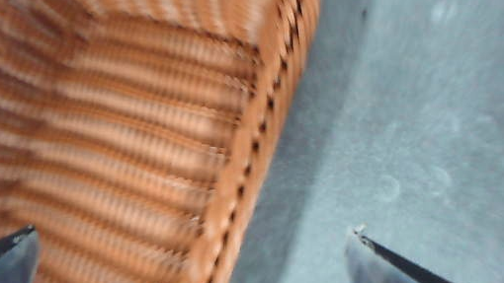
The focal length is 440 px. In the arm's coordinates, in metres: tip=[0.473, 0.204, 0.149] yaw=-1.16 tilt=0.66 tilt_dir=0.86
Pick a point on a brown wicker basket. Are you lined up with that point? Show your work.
Brown wicker basket: pixel (111, 115)
Where the gripper would land if it went straight down: (270, 244)
Gap right in the picture ≈ -0.099 m
Gap up in the picture ≈ 0.080 m
Picture right, in the arm's axes = (cos(yaw), sin(yaw)) = (cos(-1.16), sin(-1.16)) = (0.399, -0.917)
Picture up, in the arm's axes = (-sin(yaw), cos(yaw)) = (0.917, 0.399)
Move = gap right × picture right + gap up × picture up = -0.099 × (0.399, -0.917) + 0.080 × (0.917, 0.399) = (0.034, 0.123) m
New position = tip + move = (0.473, 0.204) + (0.034, 0.123) = (0.507, 0.327) m
Distance to move = √(0.034² + 0.123²) = 0.128 m
Lined up (within 0.02 m)? 0.128 ≥ 0.02, so no
